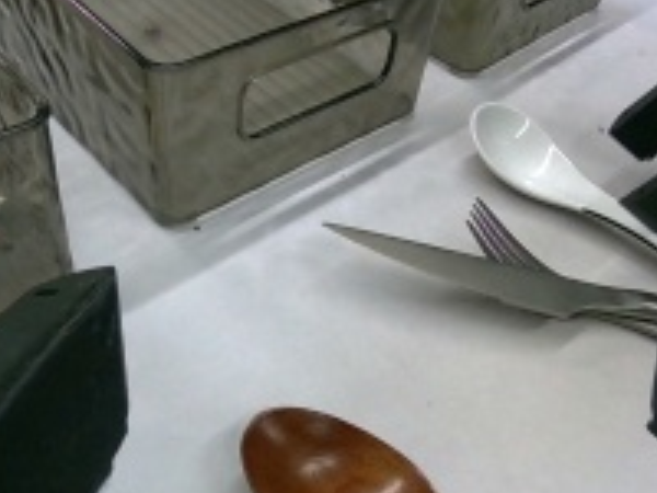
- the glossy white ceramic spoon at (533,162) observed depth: 34 cm.
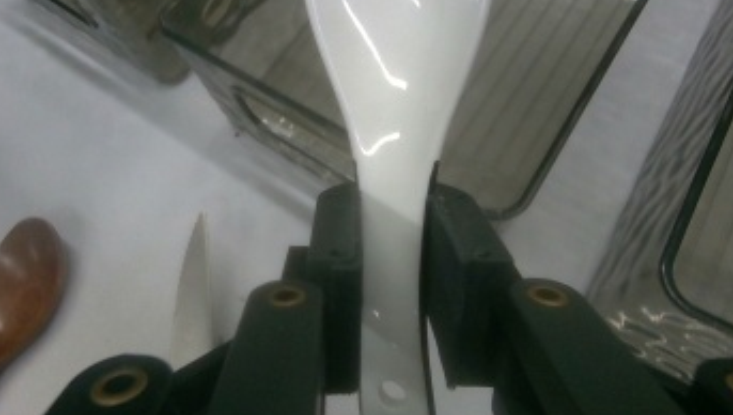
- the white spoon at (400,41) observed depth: 9 cm.
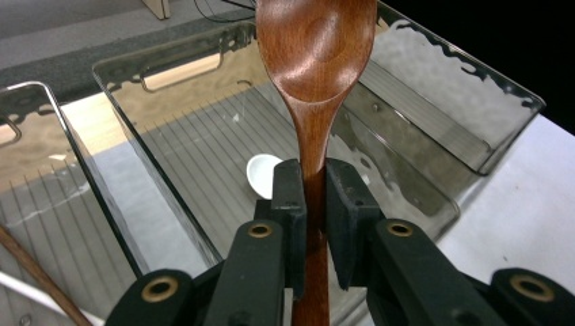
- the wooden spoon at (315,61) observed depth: 9 cm.
